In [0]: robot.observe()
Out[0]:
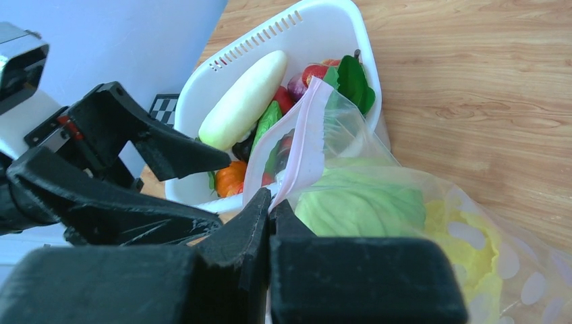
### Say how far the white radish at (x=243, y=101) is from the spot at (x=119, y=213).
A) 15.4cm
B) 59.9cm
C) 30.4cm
C) 30.4cm

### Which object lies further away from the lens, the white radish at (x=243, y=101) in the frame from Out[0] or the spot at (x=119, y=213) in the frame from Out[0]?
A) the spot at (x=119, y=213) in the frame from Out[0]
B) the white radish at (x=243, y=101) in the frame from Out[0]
B) the white radish at (x=243, y=101) in the frame from Out[0]

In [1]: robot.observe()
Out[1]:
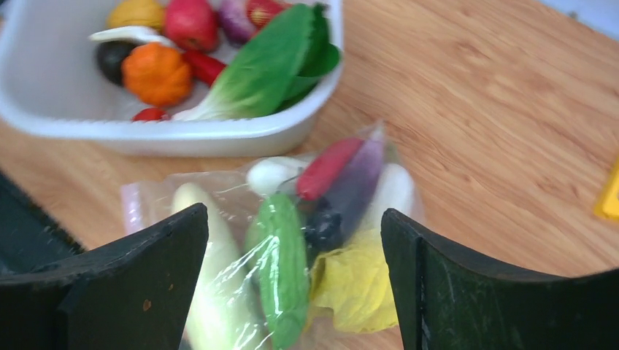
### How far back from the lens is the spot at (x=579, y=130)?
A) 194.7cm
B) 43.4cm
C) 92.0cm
B) 43.4cm

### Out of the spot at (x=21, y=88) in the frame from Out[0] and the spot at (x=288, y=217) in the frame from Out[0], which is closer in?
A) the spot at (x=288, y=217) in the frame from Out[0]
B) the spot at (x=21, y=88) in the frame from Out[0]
A) the spot at (x=288, y=217) in the frame from Out[0]

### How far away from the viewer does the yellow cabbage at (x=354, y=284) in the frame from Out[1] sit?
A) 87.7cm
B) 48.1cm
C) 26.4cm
C) 26.4cm

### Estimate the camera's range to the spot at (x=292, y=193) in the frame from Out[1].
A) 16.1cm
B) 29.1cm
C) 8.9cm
B) 29.1cm

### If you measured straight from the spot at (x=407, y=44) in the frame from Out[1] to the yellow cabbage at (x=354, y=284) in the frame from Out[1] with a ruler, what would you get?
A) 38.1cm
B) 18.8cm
A) 38.1cm

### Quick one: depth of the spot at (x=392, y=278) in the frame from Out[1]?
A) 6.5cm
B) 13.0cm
B) 13.0cm

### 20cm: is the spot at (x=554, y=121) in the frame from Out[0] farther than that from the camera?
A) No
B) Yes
B) Yes

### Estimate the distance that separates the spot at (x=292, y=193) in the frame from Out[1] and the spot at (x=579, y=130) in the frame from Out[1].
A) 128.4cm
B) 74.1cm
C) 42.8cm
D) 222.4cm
C) 42.8cm

